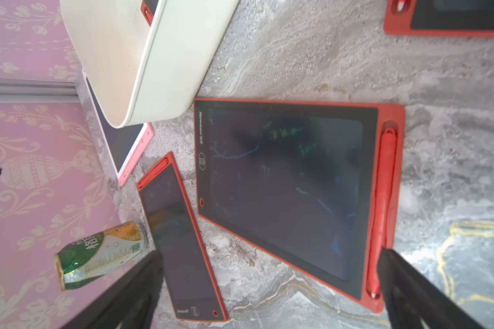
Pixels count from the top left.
Operator: If you crop this photo a little at a time from the bottom edge, which of the pink-framed tablet near column 129, row 139 or the red tablet near column 190, row 280 gets cut off first?
Robot: The red tablet
Operator: Seen from the wrist camera, if a straight sideways move brings the gripper against the pink-framed tablet near column 129, row 139, which side of the pink-framed tablet near column 129, row 139, left or right, gets touched?
Robot: Right
Operator: To set a sponge in the same half of the image as the pink-framed tablet near column 129, row 139, should the robot put it in the right or left half?
Robot: Left
